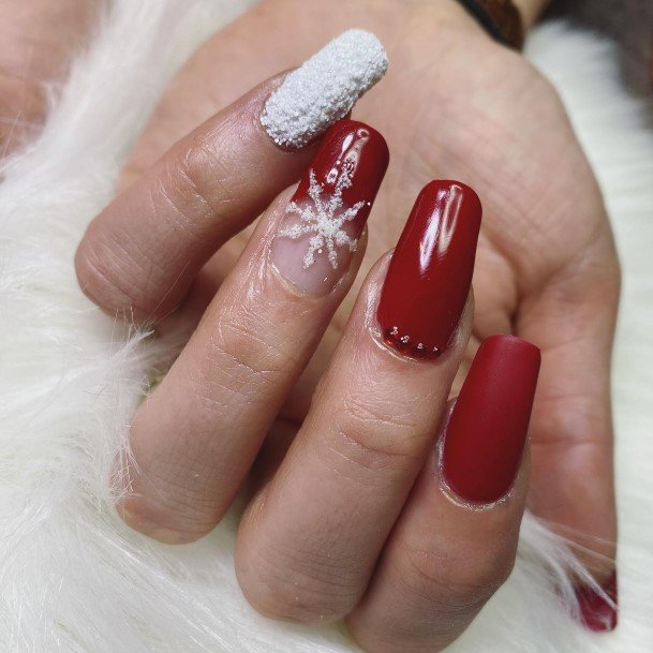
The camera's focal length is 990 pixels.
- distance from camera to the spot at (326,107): 5.4 in.
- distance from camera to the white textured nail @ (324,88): 5.4 in.
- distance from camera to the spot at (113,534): 6.0 in.
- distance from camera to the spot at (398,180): 7.6 in.
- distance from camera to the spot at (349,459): 5.5 in.
